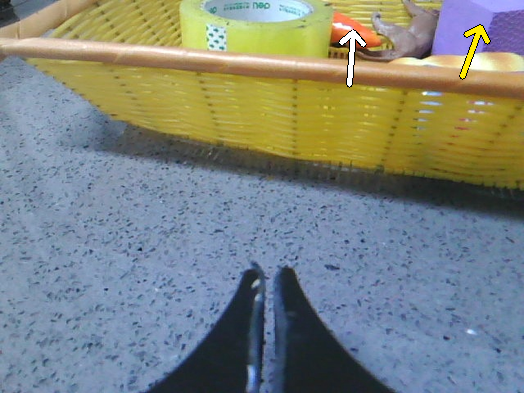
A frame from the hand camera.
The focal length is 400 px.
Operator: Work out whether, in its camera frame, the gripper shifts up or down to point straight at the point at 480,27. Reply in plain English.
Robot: Shift up.
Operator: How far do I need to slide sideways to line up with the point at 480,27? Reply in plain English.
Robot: It comes to 0.149 m right.
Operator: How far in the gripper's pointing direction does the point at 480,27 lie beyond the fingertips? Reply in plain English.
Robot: Roughly 0.196 m.
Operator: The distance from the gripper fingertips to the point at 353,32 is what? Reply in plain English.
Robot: About 0.284 m straight-line.
